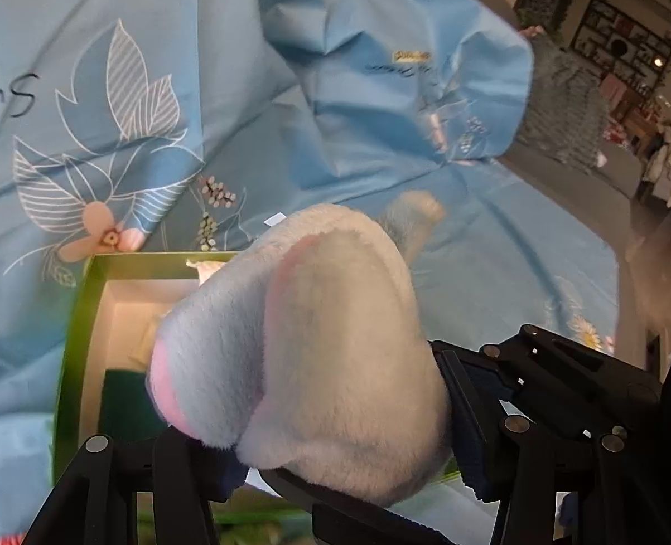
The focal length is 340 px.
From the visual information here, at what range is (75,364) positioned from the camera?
19.7 cm

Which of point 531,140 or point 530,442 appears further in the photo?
point 531,140

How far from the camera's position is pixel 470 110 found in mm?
582

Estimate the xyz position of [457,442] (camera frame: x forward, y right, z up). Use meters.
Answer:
(0.085, 0.034, -0.049)

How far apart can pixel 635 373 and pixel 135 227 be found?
347 millimetres

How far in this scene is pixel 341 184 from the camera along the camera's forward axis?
1.548 feet

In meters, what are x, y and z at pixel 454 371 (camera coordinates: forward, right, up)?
(0.100, 0.037, -0.031)

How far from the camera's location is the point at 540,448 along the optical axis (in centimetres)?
6.3

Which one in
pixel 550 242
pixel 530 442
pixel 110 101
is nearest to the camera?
pixel 530 442

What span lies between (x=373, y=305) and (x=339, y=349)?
0.013 metres

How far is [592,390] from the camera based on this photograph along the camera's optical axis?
0.329ft

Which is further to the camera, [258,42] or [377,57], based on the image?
[377,57]

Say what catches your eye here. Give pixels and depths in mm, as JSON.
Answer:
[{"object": "white plush toy", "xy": [315, 333], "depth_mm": 69}, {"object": "green-rimmed box", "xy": [73, 333], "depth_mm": 200}, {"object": "light blue printed sheet", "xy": [164, 27], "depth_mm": 190}]

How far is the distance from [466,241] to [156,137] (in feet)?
1.349

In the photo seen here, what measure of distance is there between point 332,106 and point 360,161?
99 mm

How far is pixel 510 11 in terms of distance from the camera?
94.9 cm

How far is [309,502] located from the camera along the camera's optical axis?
76 mm

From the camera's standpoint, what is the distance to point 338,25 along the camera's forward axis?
326 millimetres
